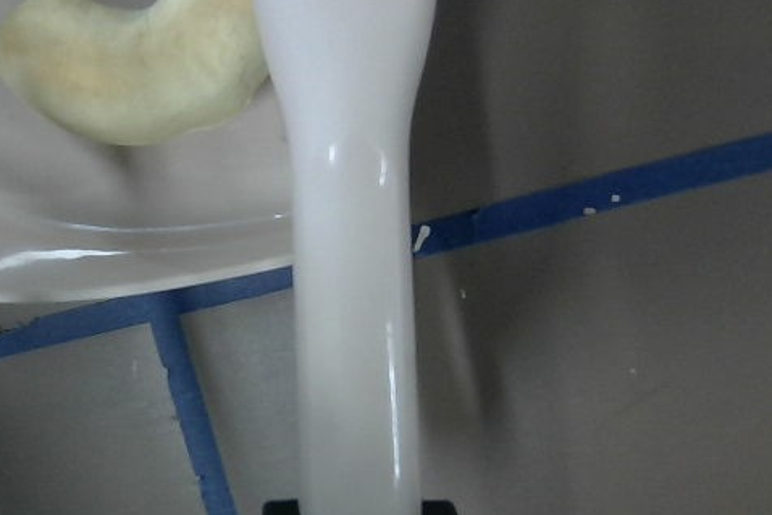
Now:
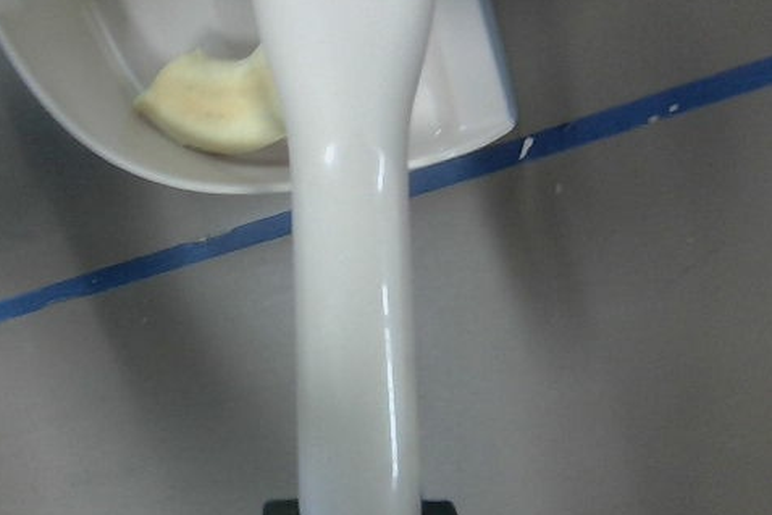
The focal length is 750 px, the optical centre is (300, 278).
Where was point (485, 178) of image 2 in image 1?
hidden
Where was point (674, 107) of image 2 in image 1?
[616, 197]
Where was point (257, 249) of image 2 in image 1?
[66, 349]
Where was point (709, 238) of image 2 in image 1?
[654, 367]
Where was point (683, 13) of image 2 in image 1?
[637, 71]
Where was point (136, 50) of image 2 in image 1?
out of view
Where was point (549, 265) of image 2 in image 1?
[449, 391]
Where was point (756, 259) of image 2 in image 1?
[712, 397]
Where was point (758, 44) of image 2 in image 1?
[731, 119]
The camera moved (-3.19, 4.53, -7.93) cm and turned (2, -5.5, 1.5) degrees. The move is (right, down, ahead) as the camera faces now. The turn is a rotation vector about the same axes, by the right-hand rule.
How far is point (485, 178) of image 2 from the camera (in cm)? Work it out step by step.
Same point in image 1: hidden, so can't triangulate
Depth ≈ 29.7 cm
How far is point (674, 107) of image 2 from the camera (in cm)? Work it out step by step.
Same point in image 1: (616, 197)
Lens distortion: small
With the camera's turn undone = (616, 197) rotated by (-2, 5.5, -1.5) degrees = (701, 211)
Shift in y = 211 − 107 = 104 px
Pixels from centre = 211 − 278 = -67 px
Depth = (focal length × move down − pixels from centre × move ahead) ÷ shift = (750 × 4.53 − (-67) × (-7.93)) ÷ 104 = (3397.5 − 531.31) ÷ 104 = 2866.19 ÷ 104 = 27.6 cm
